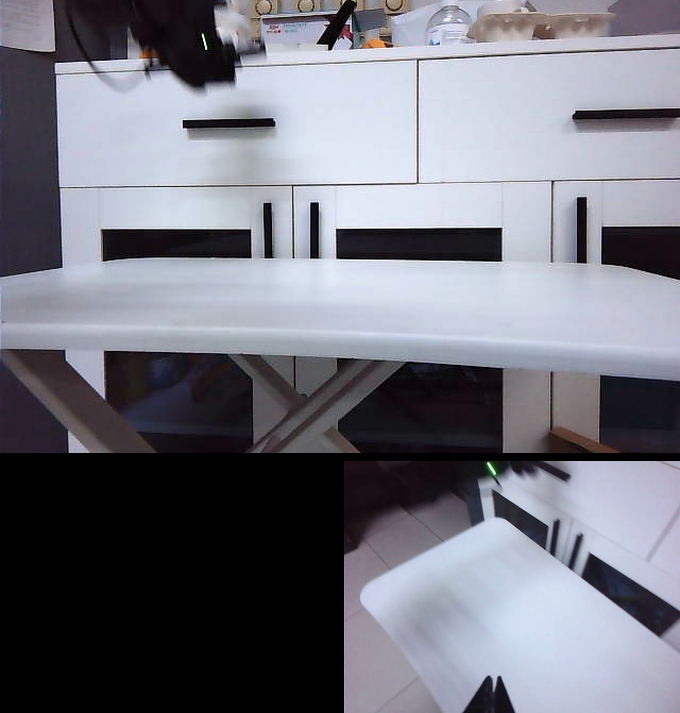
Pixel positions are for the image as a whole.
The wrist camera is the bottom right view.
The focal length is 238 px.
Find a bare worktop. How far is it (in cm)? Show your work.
Pixel: (517, 619)
Opposite edges: (372, 615), (629, 615)
Size in the image = 629 - 372 = 257 px
Physical size ~ 61.1 cm
Distance = focal length * physical size / size in the image = 238 * 61.1 / 257 = 56.6 cm
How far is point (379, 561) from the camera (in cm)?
173.8
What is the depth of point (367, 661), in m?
1.313
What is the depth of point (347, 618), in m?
1.469
